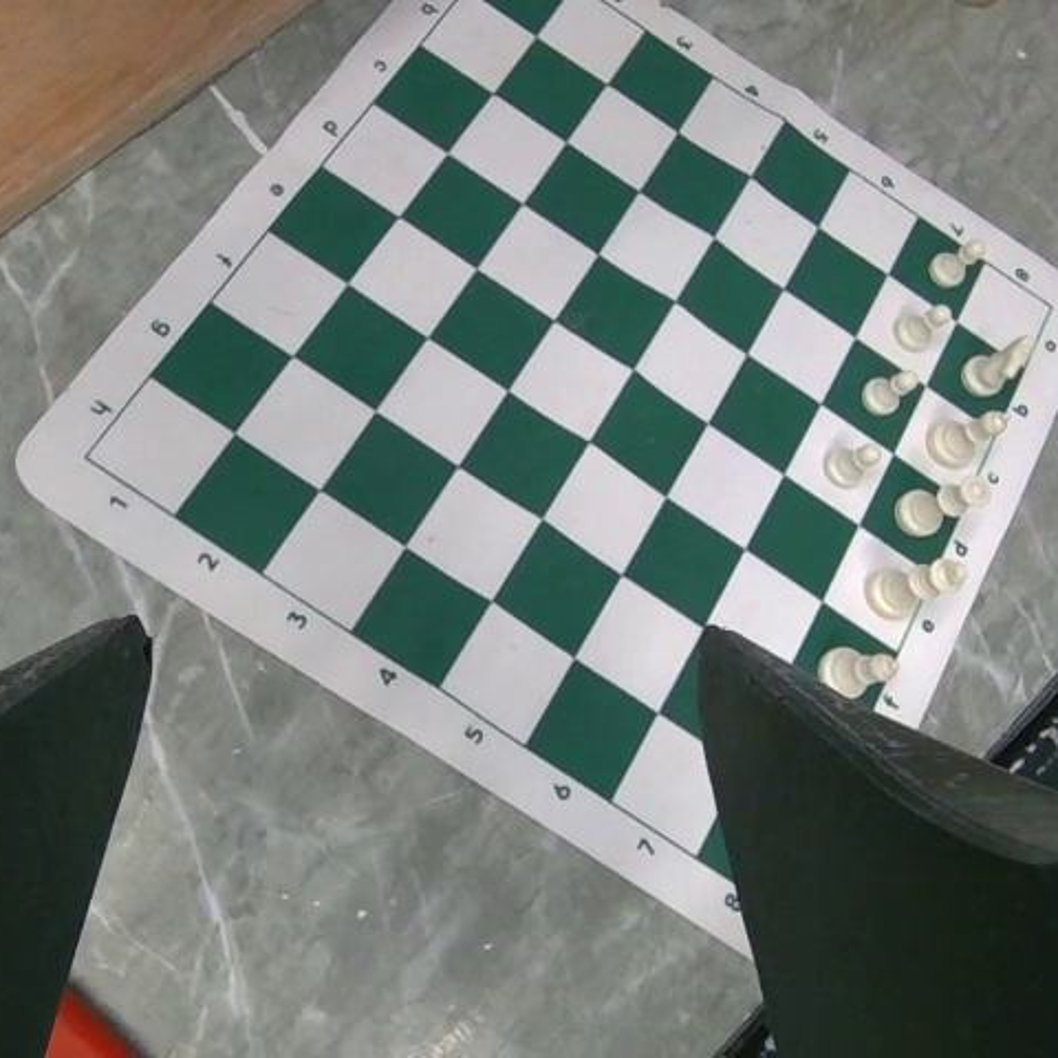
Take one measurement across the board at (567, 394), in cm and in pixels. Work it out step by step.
True span ≈ 33.3 cm
Edges: (244, 183), (950, 645)
Apparent span = √((950 - 244)² + (645 - 183)²) = 844 px
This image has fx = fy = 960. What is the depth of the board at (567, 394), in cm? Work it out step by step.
Depth = focal length · true span / apparent span = 960 · 33.3 / 844 = 37.9 cm
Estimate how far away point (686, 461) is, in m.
0.38
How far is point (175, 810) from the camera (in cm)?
31.3
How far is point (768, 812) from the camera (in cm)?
11.4
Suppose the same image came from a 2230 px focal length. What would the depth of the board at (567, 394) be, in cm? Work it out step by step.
Depth = focal length · true span / apparent span = 2230 · 33.3 / 844 = 88.0 cm
